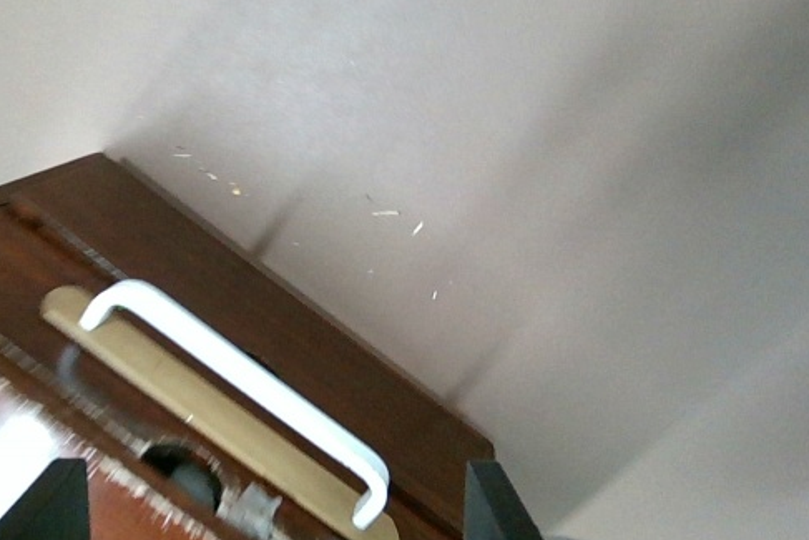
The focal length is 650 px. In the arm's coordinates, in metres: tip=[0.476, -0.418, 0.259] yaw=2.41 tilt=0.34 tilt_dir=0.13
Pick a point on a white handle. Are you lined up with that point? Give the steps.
White handle: pixel (142, 299)
Going straight down, the gripper lands at: (395, 190)
Gap right in the picture ≈ -0.097 m
Gap up in the picture ≈ -0.012 m
Picture right, in the arm's axes = (cos(yaw), sin(yaw)) = (cos(2.41), sin(2.41)) = (-0.744, 0.668)
Picture up, in the arm's axes = (-sin(yaw), cos(yaw)) = (-0.668, -0.744)
Move = gap right * picture right + gap up * picture up = -0.097 * (-0.744, 0.668) + (-0.012) * (-0.668, -0.744) = (0.080, -0.056) m
New position = tip + move = (0.476, -0.418) + (0.080, -0.056) = (0.556, -0.474) m
Length of the move = sqrt(0.080^2 + (-0.056)^2) = 0.098 m
Lined up (within 0.02 m)? 0.098 >= 0.02, so no
